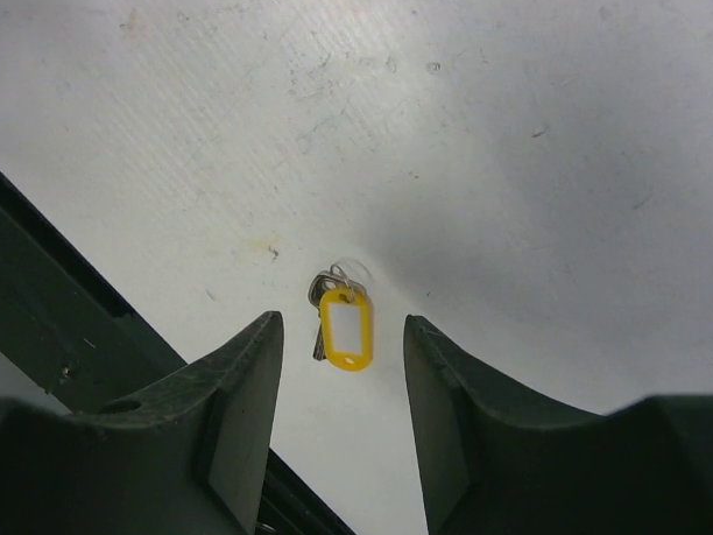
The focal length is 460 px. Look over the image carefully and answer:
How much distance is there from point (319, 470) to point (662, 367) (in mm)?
195

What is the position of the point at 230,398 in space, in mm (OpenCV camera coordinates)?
(-23, 23, 82)

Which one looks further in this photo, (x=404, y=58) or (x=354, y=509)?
(x=354, y=509)

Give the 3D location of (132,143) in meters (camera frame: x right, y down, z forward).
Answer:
(-0.096, -0.053, 0.194)

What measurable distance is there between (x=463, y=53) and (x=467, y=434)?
4.39 inches

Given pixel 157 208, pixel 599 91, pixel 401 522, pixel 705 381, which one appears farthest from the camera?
pixel 401 522

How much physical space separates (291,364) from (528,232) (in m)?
0.14

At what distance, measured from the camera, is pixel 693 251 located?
144 millimetres

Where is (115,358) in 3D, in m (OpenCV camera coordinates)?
(-0.154, 0.058, 0.290)

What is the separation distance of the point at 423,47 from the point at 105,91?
13.1cm

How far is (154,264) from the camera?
22.9 cm

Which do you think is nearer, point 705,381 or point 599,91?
point 599,91

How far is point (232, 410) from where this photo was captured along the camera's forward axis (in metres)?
0.08

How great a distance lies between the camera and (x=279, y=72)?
6.17 inches

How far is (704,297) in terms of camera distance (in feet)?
0.49

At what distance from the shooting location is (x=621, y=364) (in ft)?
0.57

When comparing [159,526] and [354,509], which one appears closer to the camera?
[159,526]

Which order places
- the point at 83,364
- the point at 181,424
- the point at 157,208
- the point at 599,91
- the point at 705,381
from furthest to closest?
1. the point at 83,364
2. the point at 157,208
3. the point at 705,381
4. the point at 599,91
5. the point at 181,424

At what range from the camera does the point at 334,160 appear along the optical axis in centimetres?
16.7

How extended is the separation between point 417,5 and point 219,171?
0.10 m

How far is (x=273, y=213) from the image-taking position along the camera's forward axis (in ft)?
0.62

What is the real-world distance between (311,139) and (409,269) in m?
0.06

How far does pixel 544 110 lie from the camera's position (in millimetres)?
137
